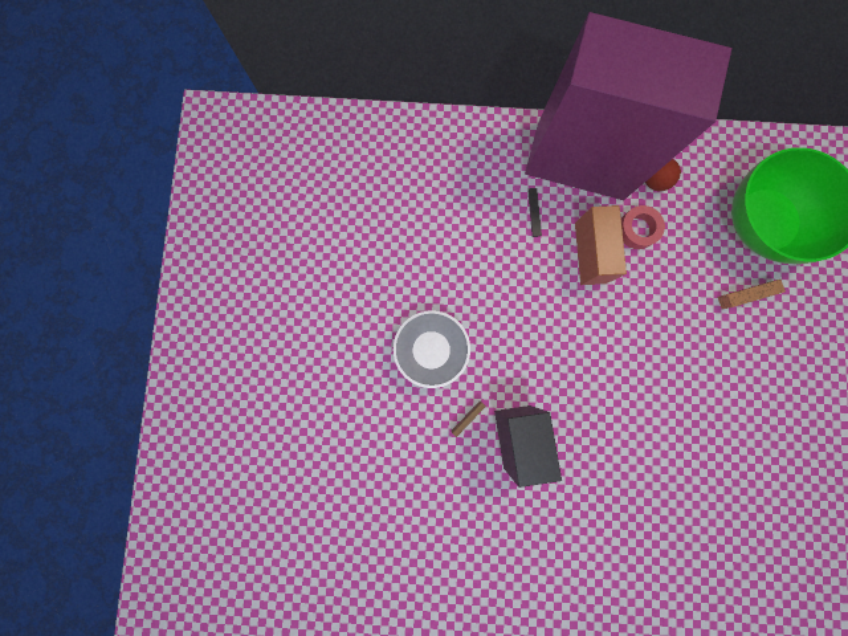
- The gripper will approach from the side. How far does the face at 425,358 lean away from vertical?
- approx. 89°
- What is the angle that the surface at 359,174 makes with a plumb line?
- approx. 90°
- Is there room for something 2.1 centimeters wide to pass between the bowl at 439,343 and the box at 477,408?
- yes
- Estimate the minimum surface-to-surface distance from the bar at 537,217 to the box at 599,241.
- approx. 4.7 centimeters
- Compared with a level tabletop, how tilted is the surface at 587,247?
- approx. 90°
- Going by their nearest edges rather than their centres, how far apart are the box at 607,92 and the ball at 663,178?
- approx. 1.3 centimeters
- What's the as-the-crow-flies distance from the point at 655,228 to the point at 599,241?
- approx. 10.9 centimeters
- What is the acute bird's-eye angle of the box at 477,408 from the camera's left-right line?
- approx. 46°
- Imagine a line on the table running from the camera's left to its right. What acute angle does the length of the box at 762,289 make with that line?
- approx. 16°
